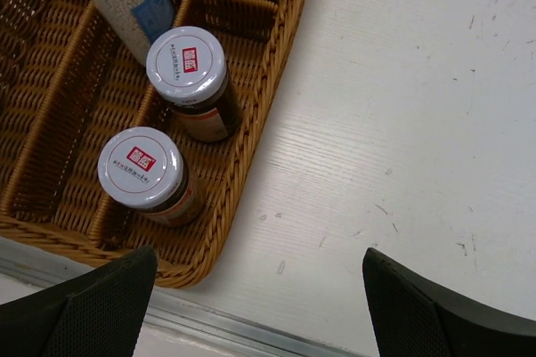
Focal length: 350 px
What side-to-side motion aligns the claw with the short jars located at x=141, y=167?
left by 9.1cm
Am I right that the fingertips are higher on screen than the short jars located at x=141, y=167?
no
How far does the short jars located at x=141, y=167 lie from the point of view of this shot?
25.4cm
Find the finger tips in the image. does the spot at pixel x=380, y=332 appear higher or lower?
lower
